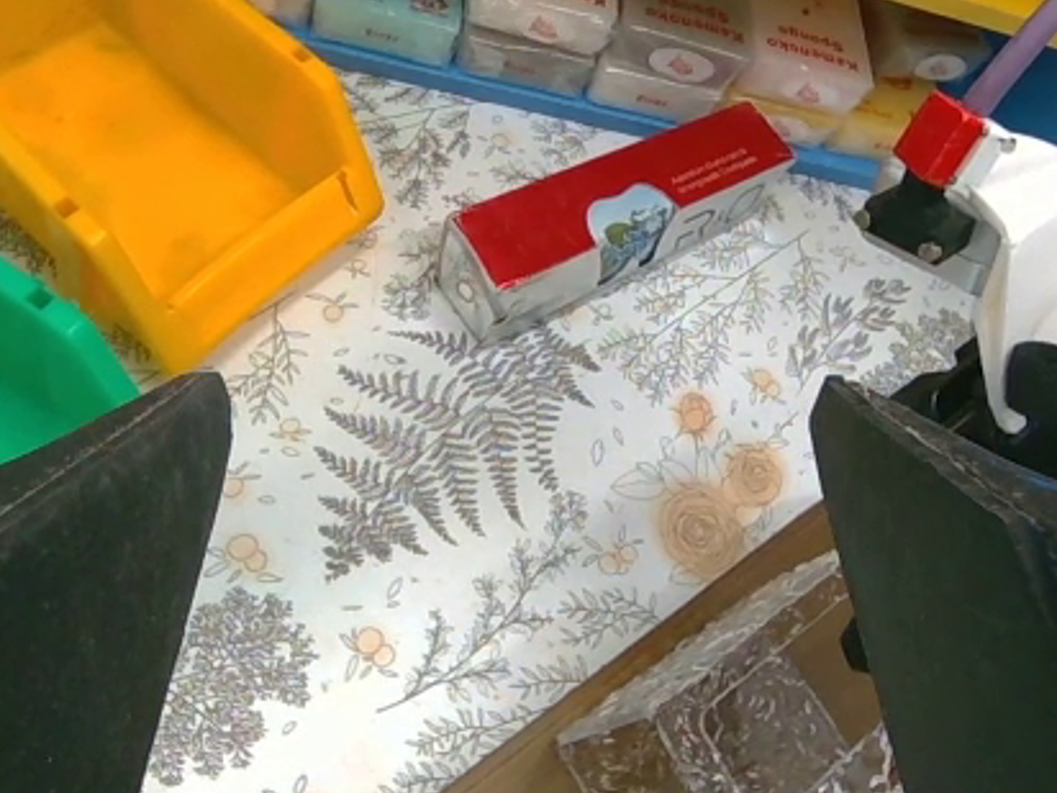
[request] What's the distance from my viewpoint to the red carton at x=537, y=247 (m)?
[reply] 0.435 m
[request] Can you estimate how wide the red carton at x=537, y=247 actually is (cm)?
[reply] 5.8 cm
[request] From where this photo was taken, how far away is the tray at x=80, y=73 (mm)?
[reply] 457 mm
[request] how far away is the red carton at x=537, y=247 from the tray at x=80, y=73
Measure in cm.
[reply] 22.4 cm
